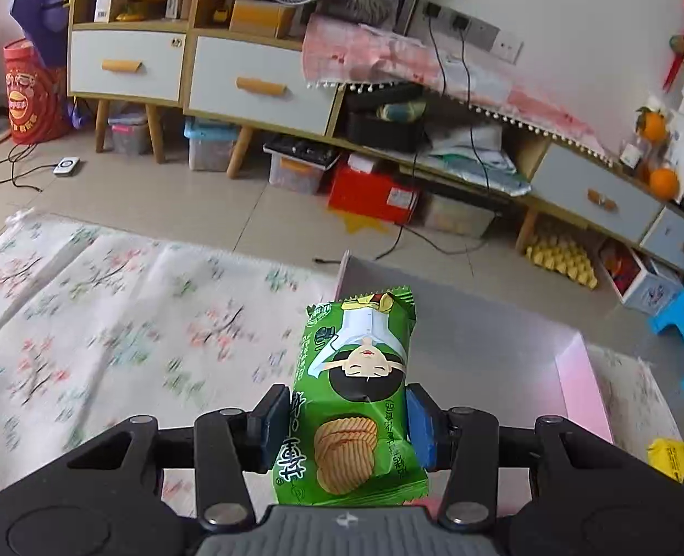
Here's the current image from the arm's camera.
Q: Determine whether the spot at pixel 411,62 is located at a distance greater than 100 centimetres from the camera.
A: no
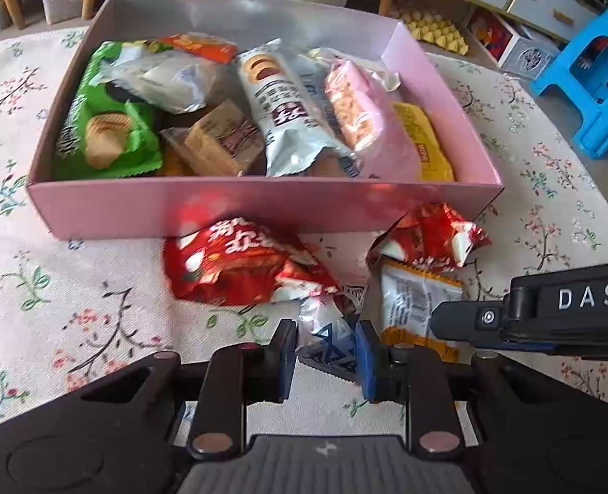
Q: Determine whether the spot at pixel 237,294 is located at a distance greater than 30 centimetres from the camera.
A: no
